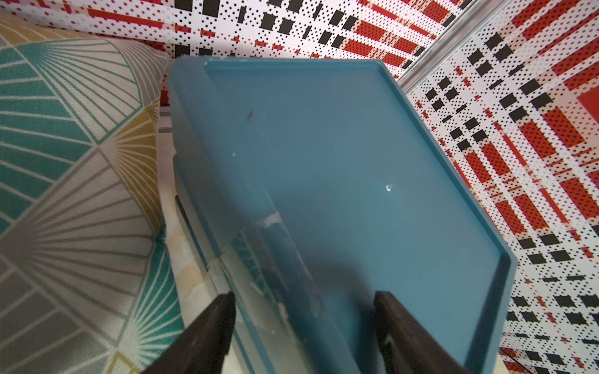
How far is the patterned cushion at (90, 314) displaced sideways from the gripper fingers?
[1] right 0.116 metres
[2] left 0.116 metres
2
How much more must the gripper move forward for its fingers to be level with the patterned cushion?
0.011 metres.
